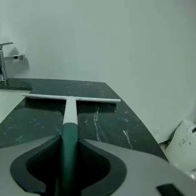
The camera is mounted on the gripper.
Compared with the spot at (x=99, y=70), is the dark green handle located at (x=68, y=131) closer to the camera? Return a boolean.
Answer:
true
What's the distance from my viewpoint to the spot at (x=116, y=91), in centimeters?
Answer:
44.1 cm, roughly.
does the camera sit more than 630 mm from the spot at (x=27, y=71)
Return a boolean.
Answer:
false
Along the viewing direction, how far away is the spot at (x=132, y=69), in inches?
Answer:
Looks like 16.1 in.
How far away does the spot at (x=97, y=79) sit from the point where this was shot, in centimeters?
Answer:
Estimated at 38.3 cm.
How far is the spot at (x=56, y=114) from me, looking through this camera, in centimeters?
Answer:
Estimated at 14.6 cm.
